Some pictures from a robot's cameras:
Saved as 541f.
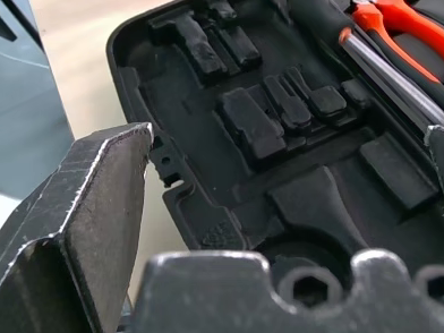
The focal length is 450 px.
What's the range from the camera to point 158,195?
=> about 265mm
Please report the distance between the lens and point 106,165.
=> about 73mm
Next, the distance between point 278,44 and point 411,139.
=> about 113mm
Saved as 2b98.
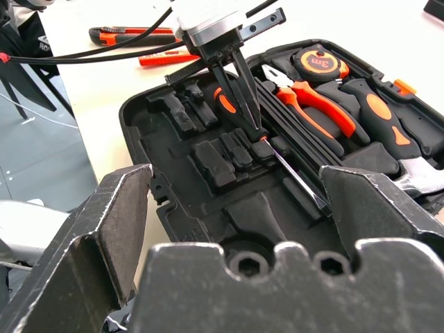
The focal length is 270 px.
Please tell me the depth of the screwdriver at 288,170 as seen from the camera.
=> about 247mm
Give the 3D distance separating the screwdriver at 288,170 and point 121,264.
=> about 201mm
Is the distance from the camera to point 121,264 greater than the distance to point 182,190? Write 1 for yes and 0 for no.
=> 0
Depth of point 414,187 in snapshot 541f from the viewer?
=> about 234mm
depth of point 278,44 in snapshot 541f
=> about 303mm
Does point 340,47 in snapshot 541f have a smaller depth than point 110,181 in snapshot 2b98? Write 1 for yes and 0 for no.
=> 0
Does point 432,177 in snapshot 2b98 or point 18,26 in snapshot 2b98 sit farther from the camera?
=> point 18,26 in snapshot 2b98
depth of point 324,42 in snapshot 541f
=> about 281mm
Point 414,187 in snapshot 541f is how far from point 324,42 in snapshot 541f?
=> about 110mm
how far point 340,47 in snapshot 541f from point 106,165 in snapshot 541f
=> about 235mm
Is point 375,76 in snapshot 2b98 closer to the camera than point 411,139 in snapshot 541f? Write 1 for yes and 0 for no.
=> 0
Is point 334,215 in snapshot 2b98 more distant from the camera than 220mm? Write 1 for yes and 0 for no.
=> 0
